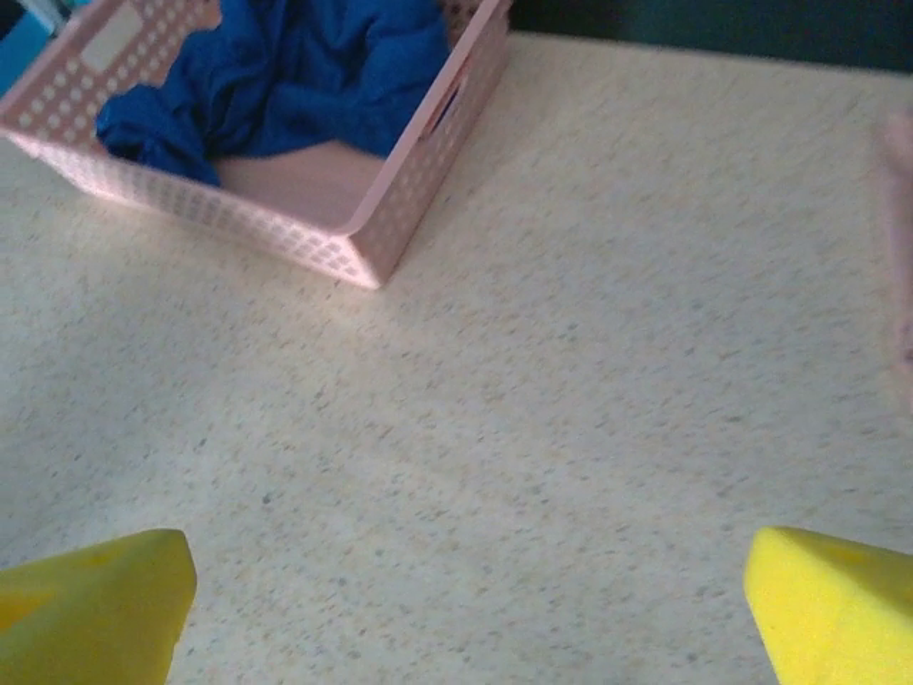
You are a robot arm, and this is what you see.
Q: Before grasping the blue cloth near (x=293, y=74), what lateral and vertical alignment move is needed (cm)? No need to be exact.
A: left 13cm, up 7cm
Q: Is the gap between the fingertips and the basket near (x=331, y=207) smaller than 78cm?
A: yes
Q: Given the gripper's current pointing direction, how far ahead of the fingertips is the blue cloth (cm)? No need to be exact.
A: 41cm
